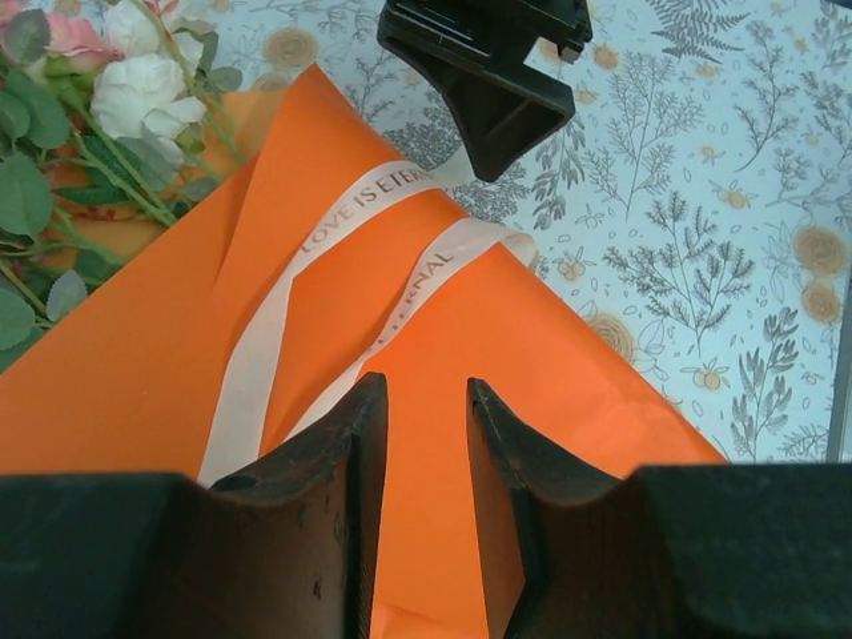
> If this image were spun half a turn, would the gripper appear right of the flowers at column 127, row 87?
no
> If the flowers at column 127, row 87 were pushed straight toward the ribbon at column 360, row 220, which way would it move from the camera's view, left or right?
right
